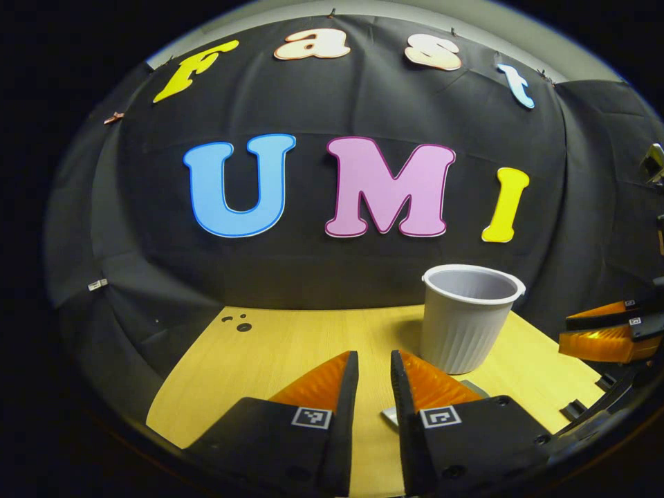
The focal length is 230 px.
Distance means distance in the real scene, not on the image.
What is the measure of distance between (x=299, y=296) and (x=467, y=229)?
0.594 metres

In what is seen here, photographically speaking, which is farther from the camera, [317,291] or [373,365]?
[317,291]

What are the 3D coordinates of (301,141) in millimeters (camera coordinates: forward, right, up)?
(557, -94, 331)

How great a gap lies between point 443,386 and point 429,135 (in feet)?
2.227

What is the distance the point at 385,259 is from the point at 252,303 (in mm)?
488

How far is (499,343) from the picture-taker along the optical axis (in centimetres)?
51.8

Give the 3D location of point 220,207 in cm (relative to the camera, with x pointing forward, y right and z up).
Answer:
(61.9, -33.9, 14.3)

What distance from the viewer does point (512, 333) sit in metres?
0.546

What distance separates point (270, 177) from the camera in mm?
589

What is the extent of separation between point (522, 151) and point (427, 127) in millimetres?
394

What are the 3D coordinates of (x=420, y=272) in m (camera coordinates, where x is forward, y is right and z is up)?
(0.680, 0.281, -0.082)

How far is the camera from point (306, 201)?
24.40 inches

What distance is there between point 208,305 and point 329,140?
2.542 feet

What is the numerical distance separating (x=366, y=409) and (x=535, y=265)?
89.4 centimetres

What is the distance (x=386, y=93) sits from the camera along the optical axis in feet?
1.645

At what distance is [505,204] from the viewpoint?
606 mm

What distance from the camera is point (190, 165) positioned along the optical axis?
1.846 ft

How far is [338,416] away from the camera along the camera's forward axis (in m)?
0.072

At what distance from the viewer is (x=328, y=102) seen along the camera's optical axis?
514mm
